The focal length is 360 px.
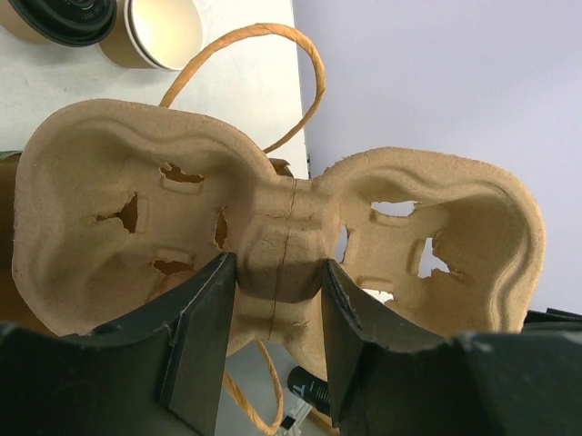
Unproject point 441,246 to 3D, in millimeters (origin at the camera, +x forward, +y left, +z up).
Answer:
(175, -75, -12)

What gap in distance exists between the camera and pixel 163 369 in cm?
6.4

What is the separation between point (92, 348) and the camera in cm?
4.2

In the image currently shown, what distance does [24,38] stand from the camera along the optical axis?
342 mm

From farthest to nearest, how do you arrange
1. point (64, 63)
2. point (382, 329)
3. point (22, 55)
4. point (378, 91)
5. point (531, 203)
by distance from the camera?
point (378, 91) → point (64, 63) → point (22, 55) → point (531, 203) → point (382, 329)

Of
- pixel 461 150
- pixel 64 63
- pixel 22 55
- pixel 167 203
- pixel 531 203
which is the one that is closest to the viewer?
pixel 531 203

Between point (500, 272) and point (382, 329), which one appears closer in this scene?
point (382, 329)

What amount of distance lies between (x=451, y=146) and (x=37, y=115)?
2.111ft

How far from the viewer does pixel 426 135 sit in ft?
2.255

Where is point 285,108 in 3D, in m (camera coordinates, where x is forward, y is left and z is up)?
(0.711, 0.006, 0.226)

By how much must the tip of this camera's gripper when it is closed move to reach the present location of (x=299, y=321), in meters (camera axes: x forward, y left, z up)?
(0.007, -0.010, -0.026)

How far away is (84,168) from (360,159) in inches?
4.39

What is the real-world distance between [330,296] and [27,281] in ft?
0.405

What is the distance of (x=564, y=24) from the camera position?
518mm

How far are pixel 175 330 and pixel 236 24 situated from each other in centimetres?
61.2

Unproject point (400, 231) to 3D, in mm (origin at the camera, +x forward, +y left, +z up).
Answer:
(177, -55, -4)

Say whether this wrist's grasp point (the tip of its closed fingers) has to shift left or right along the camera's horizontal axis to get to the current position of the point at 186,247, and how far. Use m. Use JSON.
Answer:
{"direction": "left", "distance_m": 0.045}

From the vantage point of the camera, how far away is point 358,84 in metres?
0.723

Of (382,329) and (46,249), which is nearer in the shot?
(382,329)

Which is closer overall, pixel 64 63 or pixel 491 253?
pixel 491 253

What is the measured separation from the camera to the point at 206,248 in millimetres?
173

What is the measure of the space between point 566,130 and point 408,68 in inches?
10.94

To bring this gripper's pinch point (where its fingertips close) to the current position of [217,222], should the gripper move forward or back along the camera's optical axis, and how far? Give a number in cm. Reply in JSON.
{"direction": "forward", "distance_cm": 2.2}

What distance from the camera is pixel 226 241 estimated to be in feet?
0.544

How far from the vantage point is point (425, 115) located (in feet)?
2.214

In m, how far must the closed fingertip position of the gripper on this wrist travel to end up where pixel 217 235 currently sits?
0.039

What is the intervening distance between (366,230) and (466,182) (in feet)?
0.175
